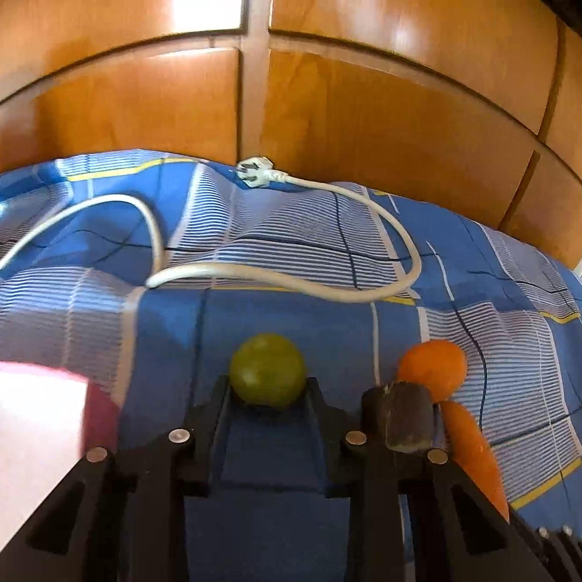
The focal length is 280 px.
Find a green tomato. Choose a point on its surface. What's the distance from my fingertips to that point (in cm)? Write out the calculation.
Where the fingertips would meet: at (265, 383), depth ~ 13.1 cm
Green tomato: at (267, 372), depth ~ 10.3 cm
Ahead = object depth - fingertip depth = 10.3 - 13.1 = -2.8 cm
Right of the fingertips ~ 0.1 cm
Down from the fingertips ~ -1.2 cm
Distance = sqrt(ahead**2 + right**2 + down**2) = sqrt((-2.8)**2 + 0.1**2 + (-1.2)**2) = 3.0 cm
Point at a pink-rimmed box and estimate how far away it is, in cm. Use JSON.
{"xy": [72, 419], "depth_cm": 7.5}
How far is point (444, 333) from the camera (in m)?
0.16
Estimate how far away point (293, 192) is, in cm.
24.1
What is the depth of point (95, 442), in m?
0.08
